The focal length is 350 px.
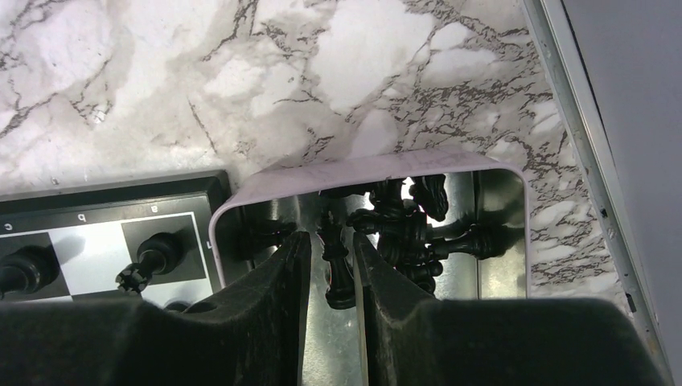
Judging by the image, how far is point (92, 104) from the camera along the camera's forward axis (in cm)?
15.5

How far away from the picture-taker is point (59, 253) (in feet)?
0.51

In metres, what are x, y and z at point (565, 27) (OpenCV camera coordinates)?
(0.107, -0.080, 0.165)

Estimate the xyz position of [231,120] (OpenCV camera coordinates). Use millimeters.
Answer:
(-51, -34, 160)

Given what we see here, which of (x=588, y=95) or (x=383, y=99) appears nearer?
(x=383, y=99)

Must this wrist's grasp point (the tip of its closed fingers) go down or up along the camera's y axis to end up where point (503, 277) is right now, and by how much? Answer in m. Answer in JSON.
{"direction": "down", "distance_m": 0.019}

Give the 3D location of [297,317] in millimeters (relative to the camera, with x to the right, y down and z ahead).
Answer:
(-14, 38, 109)

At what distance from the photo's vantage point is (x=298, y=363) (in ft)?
0.37

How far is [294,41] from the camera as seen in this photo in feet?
0.50

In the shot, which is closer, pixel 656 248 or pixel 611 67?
pixel 611 67

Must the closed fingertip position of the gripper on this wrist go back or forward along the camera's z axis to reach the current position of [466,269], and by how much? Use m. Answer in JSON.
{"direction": "forward", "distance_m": 0.034}

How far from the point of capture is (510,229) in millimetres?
143

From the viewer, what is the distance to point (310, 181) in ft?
0.42

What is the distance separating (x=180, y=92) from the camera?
0.16 m

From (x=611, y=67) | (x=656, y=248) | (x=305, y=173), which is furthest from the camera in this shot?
(x=656, y=248)

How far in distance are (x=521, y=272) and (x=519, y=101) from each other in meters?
0.08

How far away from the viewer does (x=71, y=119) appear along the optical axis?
0.16 meters

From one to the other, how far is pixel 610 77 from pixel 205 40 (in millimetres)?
196

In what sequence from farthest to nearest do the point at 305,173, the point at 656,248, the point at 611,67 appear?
the point at 656,248 → the point at 611,67 → the point at 305,173

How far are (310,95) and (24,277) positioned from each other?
151 mm

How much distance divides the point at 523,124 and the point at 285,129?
0.11 metres

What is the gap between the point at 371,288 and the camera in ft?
0.28

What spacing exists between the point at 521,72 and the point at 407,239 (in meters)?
0.09

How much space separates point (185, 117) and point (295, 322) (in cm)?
10.9

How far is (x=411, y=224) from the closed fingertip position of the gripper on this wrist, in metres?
0.04

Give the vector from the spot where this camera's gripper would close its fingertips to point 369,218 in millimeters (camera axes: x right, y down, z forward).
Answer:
(18, -8, 18)
